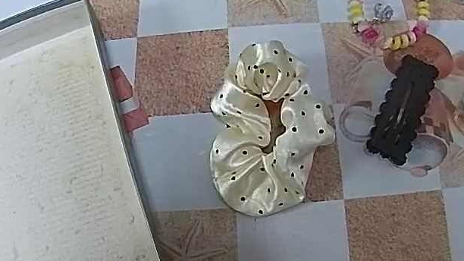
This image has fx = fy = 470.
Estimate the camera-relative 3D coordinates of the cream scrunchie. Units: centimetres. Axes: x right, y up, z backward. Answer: (1.3, 0.1, -27.6)
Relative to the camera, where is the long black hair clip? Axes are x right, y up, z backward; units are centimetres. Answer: (10.2, 1.5, -29.4)
